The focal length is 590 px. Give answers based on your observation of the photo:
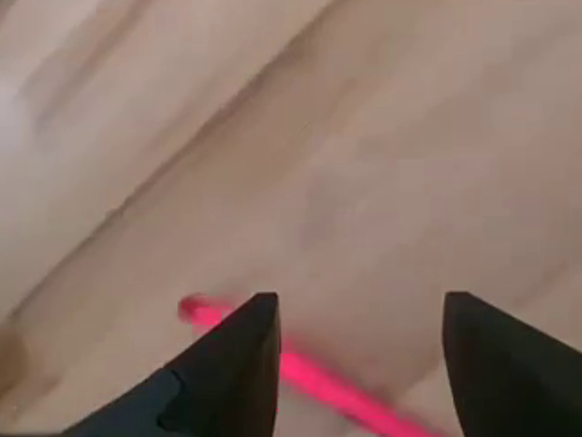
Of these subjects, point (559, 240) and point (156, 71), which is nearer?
point (559, 240)

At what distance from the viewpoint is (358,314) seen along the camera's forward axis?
23.0 cm

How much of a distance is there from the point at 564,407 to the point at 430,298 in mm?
158

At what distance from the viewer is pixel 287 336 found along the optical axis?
24.1 centimetres

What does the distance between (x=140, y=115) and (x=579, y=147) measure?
0.624 ft

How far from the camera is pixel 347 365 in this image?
0.230 m

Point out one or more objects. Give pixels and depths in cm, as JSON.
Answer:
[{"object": "pink marker", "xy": [352, 403], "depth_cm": 22.2}]

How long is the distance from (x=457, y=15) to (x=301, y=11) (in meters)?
0.066

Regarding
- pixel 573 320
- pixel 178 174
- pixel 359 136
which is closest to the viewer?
pixel 573 320

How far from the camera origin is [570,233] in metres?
0.203

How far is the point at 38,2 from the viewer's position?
0.311 metres

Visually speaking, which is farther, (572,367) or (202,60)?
(202,60)

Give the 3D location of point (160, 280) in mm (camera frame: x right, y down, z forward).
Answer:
(-58, 28, 266)

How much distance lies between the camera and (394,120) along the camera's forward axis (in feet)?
0.762

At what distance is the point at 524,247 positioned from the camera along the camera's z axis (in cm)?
20.9

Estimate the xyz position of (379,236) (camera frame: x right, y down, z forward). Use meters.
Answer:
(0.035, 0.007, 0.230)

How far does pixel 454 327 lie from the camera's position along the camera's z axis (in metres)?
0.098

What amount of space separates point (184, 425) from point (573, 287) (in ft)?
0.585
